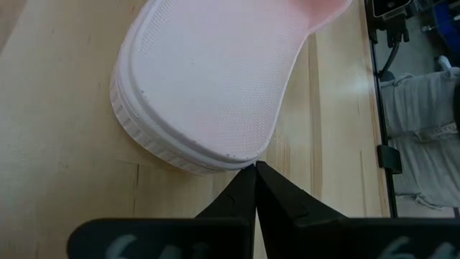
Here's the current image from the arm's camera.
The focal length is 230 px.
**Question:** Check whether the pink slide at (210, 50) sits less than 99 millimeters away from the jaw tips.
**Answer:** yes

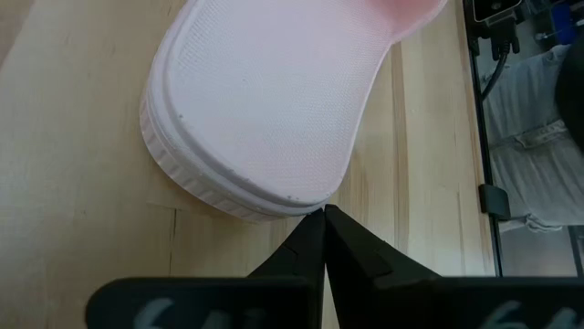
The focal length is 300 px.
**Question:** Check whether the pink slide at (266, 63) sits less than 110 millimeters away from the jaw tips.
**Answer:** yes

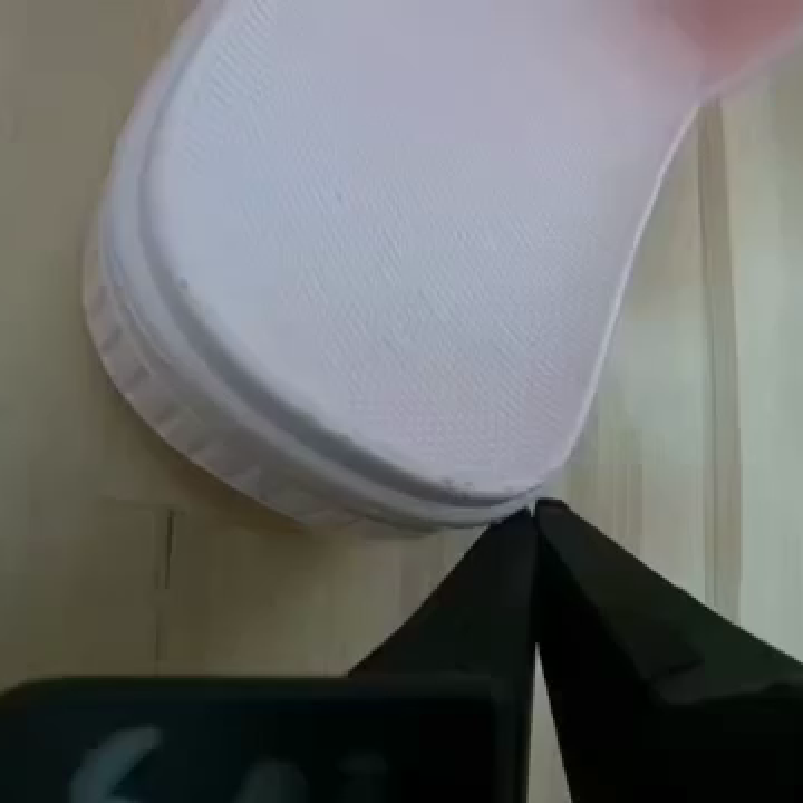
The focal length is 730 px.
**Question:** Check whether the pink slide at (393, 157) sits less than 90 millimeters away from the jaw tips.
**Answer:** yes

